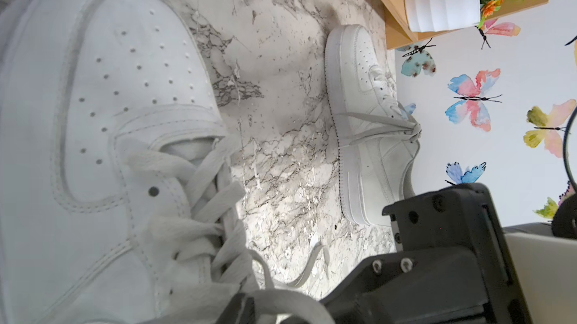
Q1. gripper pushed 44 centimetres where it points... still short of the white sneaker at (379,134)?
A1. No.

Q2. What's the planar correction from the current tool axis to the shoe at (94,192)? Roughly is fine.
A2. Go 8 centimetres to the left and 3 centimetres up.

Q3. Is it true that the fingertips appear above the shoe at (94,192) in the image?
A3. No.

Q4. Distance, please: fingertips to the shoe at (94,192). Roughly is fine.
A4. About 9 centimetres straight-line.

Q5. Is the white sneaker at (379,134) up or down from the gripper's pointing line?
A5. It's down.

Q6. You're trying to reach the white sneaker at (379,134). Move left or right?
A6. Easy: right.

